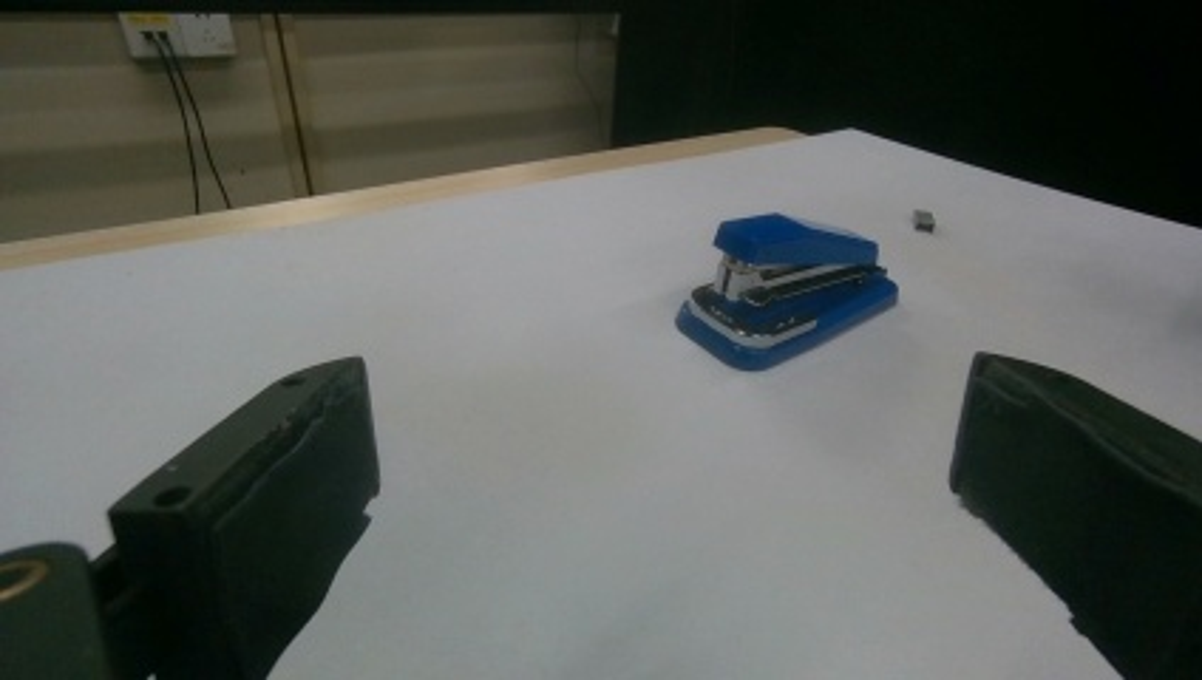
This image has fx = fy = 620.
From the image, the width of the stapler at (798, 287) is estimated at 71 mm.
